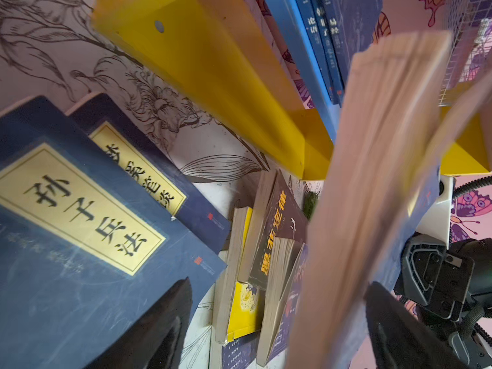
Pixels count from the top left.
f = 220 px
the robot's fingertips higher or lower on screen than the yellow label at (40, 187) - lower
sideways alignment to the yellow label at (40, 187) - left 0.119 metres
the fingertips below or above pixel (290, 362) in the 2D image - above
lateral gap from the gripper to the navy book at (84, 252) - left 0.113 metres
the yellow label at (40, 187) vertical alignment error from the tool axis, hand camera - up 0.030 metres
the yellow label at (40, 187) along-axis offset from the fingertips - 0.035 metres
